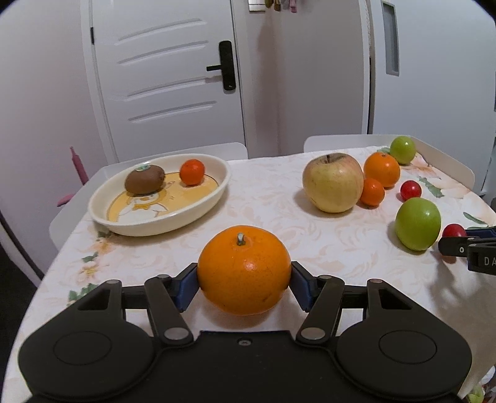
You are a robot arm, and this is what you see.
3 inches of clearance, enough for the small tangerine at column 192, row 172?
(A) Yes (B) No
A
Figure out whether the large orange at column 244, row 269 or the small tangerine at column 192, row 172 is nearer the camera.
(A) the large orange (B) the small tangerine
A
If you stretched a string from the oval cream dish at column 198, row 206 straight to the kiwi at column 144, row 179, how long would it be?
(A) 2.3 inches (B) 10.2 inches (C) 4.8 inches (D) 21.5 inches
C
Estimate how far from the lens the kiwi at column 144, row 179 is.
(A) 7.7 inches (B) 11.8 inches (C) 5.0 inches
B
